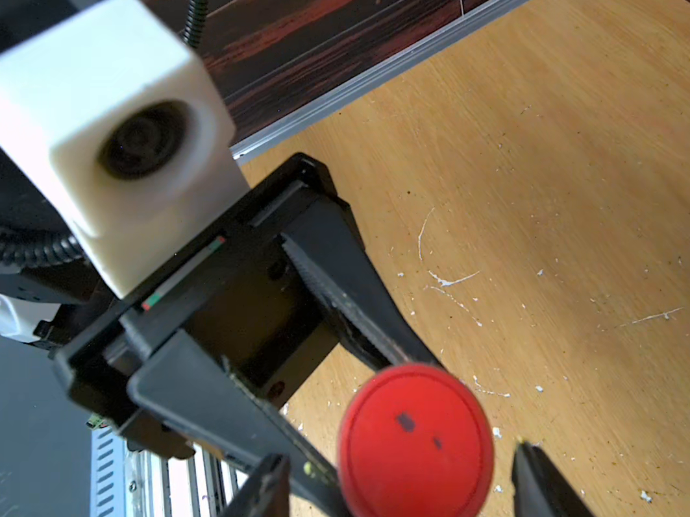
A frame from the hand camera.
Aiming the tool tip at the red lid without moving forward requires five millimetres right and nine millimetres up.
